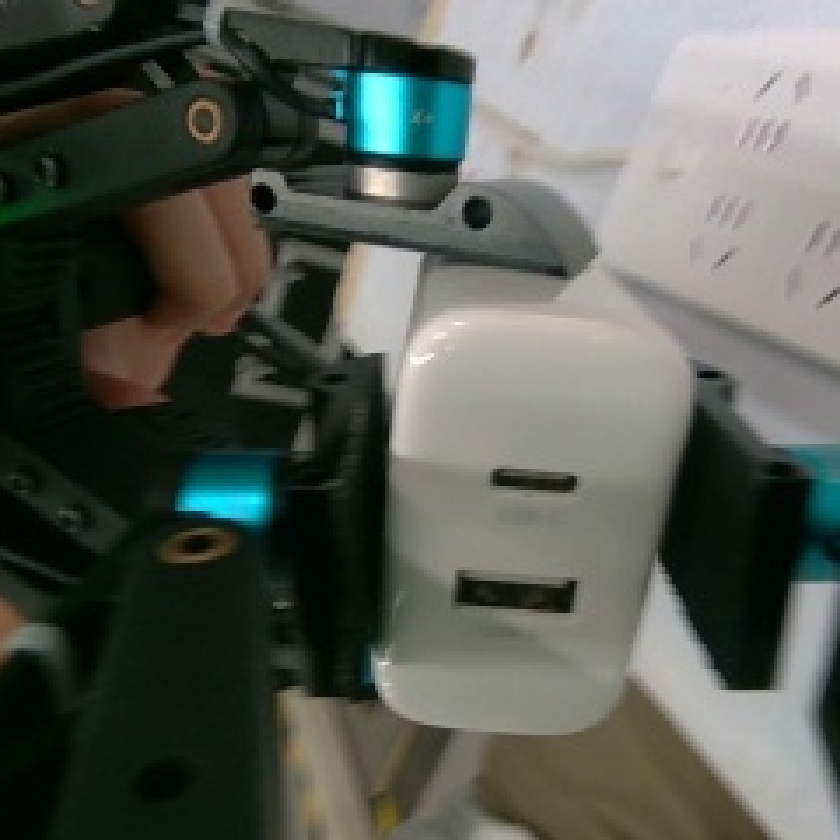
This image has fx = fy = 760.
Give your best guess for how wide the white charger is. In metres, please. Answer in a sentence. To grasp the white charger, the gripper must open about 0.032 meters.
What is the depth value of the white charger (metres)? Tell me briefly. The camera depth at the white charger is 0.084 meters.
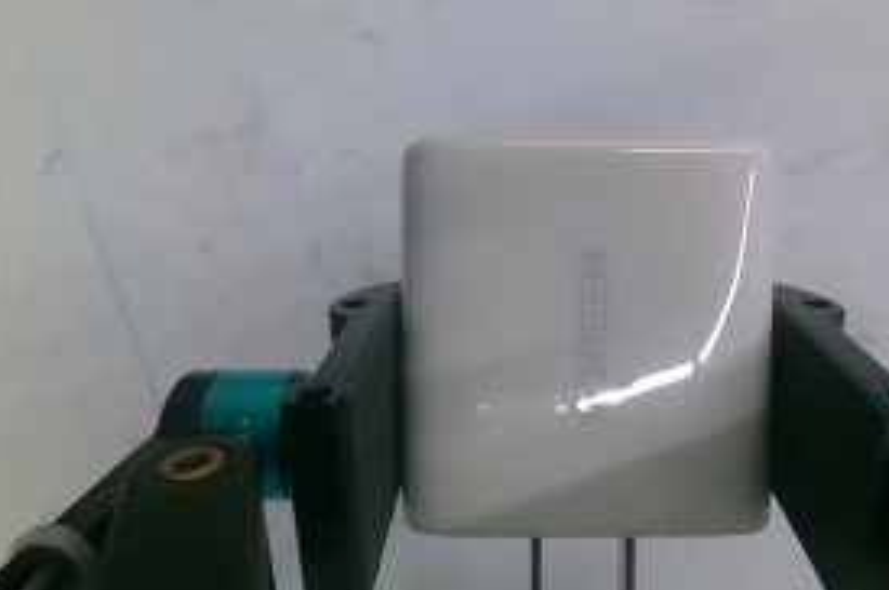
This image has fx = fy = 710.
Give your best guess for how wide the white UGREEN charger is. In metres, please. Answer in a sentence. To grasp the white UGREEN charger, the gripper must open about 0.048 meters.
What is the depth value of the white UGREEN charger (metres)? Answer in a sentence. The camera depth at the white UGREEN charger is 0.092 meters.
